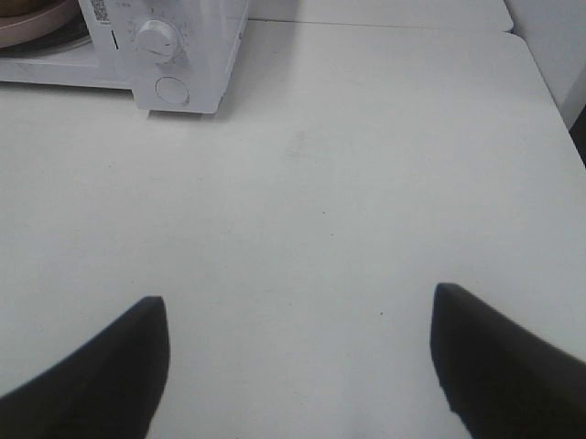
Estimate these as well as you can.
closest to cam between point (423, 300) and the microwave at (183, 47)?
Point (423, 300).
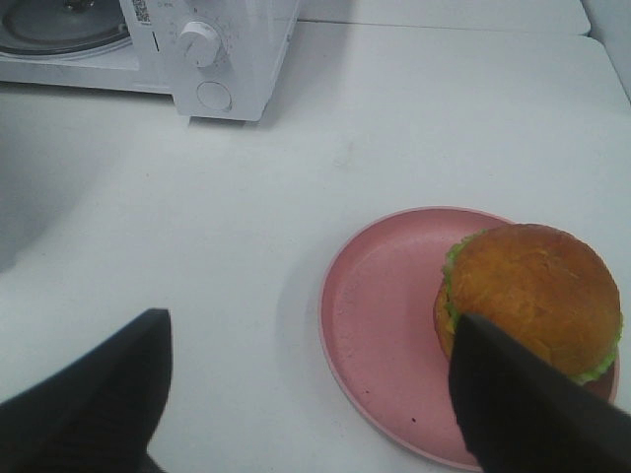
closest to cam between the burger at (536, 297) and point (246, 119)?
The burger at (536, 297).
